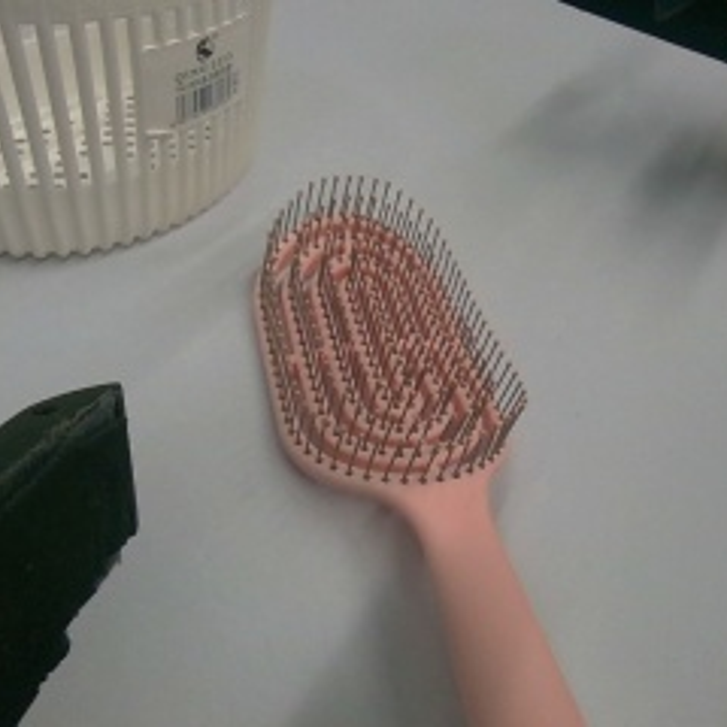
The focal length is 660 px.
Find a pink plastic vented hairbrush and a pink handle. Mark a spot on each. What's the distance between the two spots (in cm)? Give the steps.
Pink plastic vented hairbrush: at (395, 386), depth ≈ 20.6 cm
Pink handle: at (516, 695), depth ≈ 14.2 cm
Difference in the image plane ≈ 7.0 cm
Depth difference = 20.6 - 14.2 = 6.4 cm
Distance = √(difference in the image plane² + depth difference²) = √(7.0² + 6.4²) = 9.5 cm
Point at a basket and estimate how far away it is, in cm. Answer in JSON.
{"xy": [43, 119], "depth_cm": 19.6}
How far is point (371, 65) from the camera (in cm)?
40.1
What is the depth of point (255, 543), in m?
0.18
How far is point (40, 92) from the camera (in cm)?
19.1
